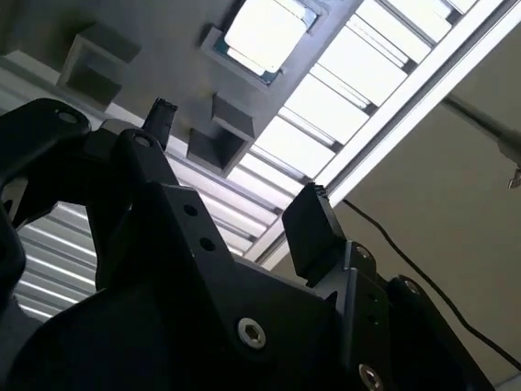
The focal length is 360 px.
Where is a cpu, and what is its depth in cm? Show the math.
Pixel: (266, 31)
Edge pixels: (239, 10), (292, 49)
Apparent size = √((292 − 239)² + (49 − 10)²) = 66 px
Physical size ≈ 4.2 cm
Distance = focal length × physical size ÷ apparent size = 360 × 4.2 ÷ 66 = 22.9 cm
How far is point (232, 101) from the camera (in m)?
0.269
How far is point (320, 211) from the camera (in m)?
0.134
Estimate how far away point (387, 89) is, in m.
0.273
